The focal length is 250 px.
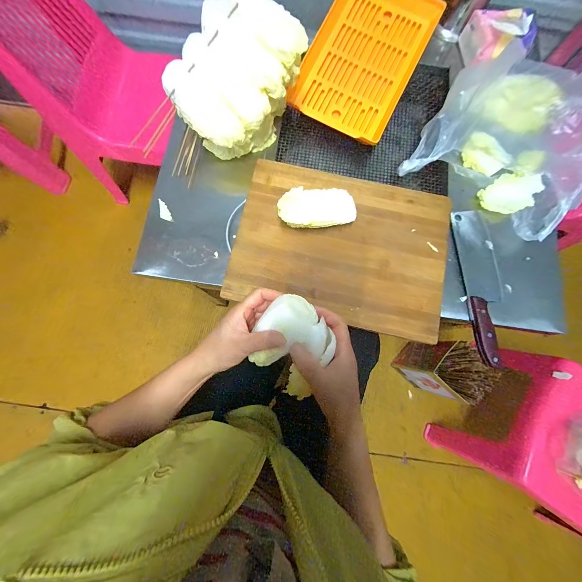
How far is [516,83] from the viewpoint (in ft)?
1.635

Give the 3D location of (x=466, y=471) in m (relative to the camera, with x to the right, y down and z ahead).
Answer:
(0.539, 0.555, 0.772)

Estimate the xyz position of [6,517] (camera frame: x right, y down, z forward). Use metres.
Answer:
(-0.170, 0.135, 0.150)

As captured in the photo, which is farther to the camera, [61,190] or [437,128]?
[61,190]

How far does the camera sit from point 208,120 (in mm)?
413

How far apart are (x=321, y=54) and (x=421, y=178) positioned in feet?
1.123

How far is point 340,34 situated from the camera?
0.547 meters

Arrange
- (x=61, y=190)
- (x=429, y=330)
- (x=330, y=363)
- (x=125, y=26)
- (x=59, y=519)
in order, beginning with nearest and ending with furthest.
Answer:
(x=59, y=519)
(x=330, y=363)
(x=429, y=330)
(x=125, y=26)
(x=61, y=190)

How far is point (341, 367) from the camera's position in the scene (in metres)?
0.297

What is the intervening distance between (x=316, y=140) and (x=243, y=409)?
1.843 ft

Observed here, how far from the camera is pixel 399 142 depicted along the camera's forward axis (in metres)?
0.554

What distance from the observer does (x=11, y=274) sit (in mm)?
1140

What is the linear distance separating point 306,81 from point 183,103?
0.291 meters

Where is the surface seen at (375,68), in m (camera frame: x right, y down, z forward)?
(0.183, -0.484, 0.547)

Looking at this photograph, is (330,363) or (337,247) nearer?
(330,363)

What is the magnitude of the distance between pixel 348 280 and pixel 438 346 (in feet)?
1.470

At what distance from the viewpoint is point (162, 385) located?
0.302m

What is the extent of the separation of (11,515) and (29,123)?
184.4 cm

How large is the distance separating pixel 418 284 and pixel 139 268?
1.659 feet

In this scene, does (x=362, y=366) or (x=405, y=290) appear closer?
(x=405, y=290)

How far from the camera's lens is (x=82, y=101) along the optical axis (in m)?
0.729

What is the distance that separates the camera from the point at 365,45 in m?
0.549

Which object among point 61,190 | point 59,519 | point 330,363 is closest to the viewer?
point 59,519
